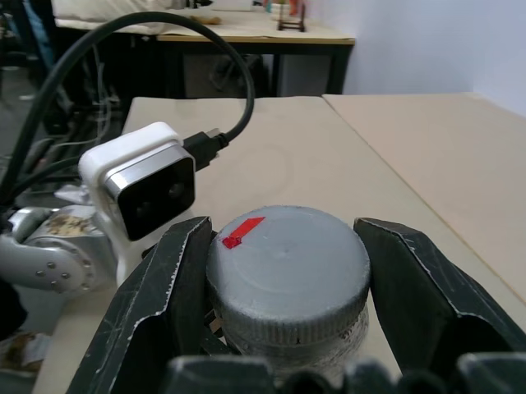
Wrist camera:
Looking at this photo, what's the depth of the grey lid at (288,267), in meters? 0.08 meters.
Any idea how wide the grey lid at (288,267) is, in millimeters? 42 millimeters.
